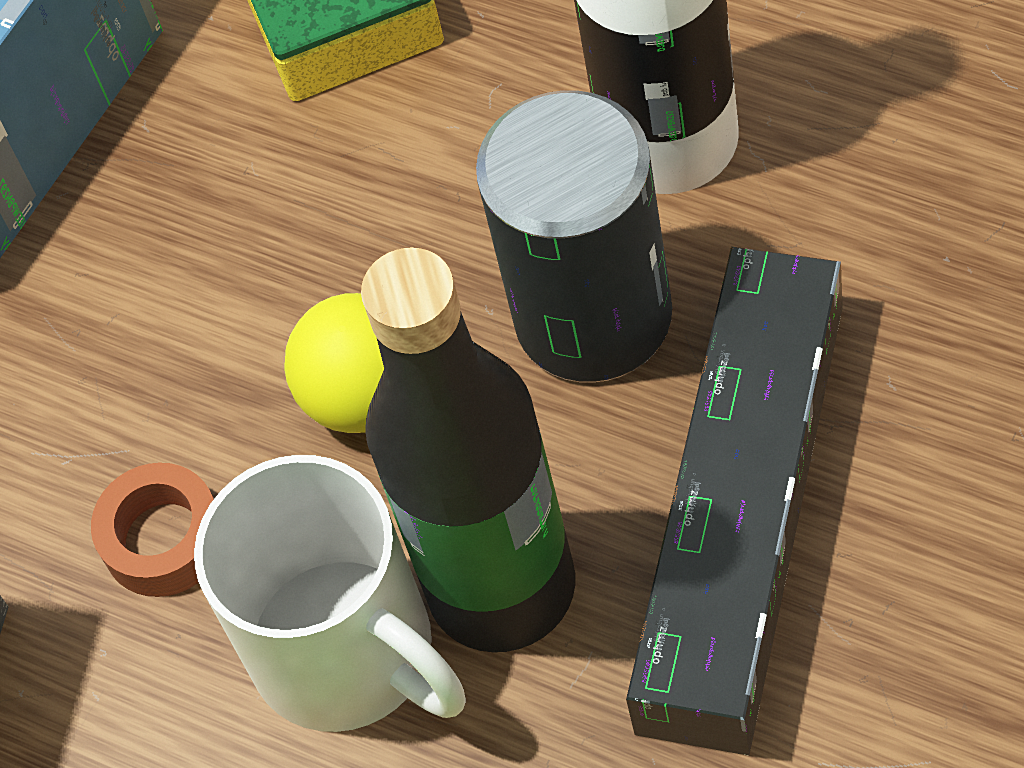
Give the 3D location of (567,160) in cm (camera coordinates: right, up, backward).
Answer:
(2.1, 8.4, -101.3)

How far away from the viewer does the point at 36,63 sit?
1.137 metres

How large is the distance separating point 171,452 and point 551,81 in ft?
0.771

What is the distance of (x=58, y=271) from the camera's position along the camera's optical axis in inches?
45.88

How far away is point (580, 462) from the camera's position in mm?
1089

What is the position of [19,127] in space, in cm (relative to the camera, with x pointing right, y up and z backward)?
(-20.9, 10.9, -114.4)

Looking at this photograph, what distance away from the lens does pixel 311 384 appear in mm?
1070

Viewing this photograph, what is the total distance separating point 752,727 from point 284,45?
1.193 feet

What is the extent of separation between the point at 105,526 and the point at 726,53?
0.315m

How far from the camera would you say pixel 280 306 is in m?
1.142

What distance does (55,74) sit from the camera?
1153 mm

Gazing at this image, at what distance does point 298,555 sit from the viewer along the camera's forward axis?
1.064 metres

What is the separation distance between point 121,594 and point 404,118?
248 mm

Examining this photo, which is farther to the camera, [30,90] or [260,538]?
[30,90]

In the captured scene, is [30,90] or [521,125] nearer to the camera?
[521,125]

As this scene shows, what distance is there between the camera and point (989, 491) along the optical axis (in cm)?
106.0

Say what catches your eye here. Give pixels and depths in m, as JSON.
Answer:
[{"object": "can", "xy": [577, 234], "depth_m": 1.001}]
